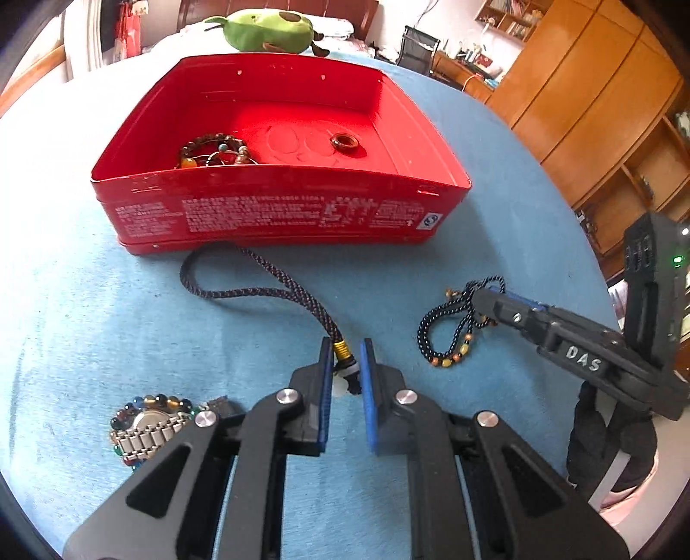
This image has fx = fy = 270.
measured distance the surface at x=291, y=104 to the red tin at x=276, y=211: 22.3 centimetres
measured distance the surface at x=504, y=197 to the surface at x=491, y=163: 9.3 centimetres
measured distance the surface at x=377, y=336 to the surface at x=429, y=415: 10.5 centimetres
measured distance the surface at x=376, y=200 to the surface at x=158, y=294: 14.9 centimetres
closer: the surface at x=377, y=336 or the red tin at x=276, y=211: the red tin at x=276, y=211
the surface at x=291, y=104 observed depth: 27.1 centimetres
